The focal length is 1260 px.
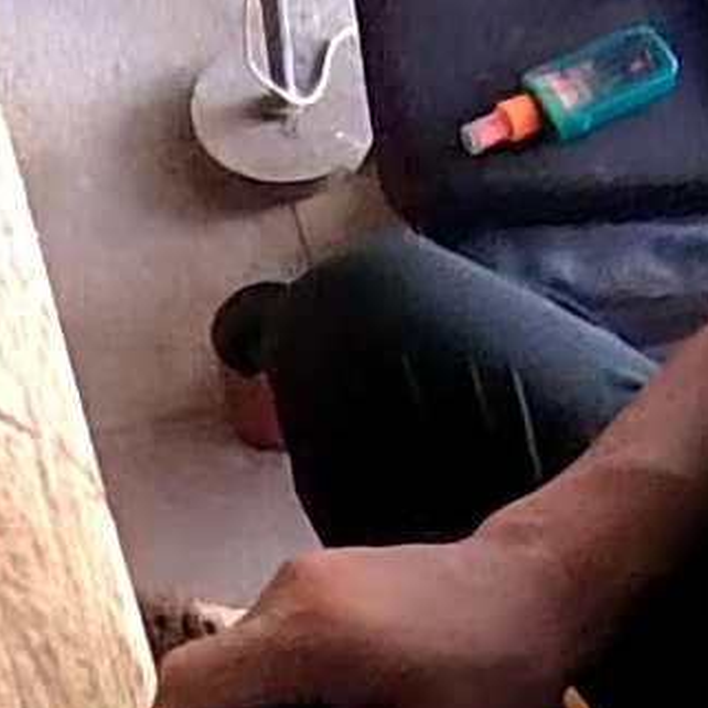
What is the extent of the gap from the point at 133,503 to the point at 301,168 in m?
0.340

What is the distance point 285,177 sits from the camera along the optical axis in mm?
1142

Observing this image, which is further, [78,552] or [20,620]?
[78,552]

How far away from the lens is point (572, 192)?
837 millimetres

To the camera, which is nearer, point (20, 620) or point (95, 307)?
point (20, 620)

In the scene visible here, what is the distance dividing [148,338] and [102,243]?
0.097m

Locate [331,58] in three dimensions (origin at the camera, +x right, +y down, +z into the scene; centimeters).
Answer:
(-2.0, -26.9, 116.0)

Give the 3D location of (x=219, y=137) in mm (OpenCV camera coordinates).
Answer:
(-121, -194, 1151)

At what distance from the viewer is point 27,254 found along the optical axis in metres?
0.603

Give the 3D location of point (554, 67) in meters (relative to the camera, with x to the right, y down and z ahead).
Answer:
(0.132, -0.188, 0.829)

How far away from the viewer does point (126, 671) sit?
498mm

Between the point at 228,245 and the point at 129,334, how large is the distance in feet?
0.390

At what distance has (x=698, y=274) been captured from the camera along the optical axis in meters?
0.838

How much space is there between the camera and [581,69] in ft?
2.732

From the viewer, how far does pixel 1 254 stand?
567mm

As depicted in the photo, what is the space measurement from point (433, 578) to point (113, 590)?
0.631ft

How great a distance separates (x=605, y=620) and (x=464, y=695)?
5.9 centimetres

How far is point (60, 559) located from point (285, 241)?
0.675m

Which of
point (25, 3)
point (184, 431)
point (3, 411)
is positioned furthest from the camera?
point (25, 3)

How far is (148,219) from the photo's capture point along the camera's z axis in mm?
1133

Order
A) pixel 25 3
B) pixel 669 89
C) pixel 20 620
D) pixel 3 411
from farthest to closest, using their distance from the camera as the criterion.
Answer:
1. pixel 25 3
2. pixel 669 89
3. pixel 3 411
4. pixel 20 620

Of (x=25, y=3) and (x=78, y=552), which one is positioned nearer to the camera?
(x=78, y=552)

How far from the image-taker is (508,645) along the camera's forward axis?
371 mm
